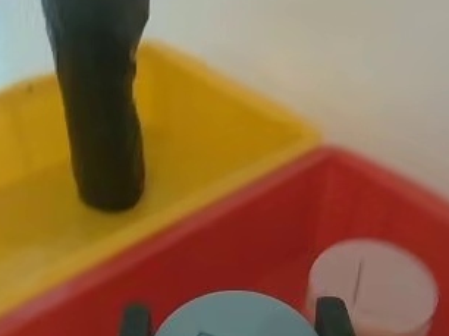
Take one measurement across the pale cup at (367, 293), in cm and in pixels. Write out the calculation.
Physical size: about 4.9 cm
Opposite edges: (310, 269), (432, 320)
Apparent size = sqrt((432 - 310)^2 + (320 - 269)^2) = 132 px
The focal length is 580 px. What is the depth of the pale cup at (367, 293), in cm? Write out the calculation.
Distance = focal length * physical size / apparent size = 580 * 4.9 / 132 = 21.5 cm
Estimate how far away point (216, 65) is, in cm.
50.2
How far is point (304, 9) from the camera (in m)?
0.40
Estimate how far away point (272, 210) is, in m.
0.31
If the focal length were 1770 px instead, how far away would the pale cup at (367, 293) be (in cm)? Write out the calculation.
Distance = focal length * physical size / apparent size = 1770 * 4.9 / 132 = 65.7 cm
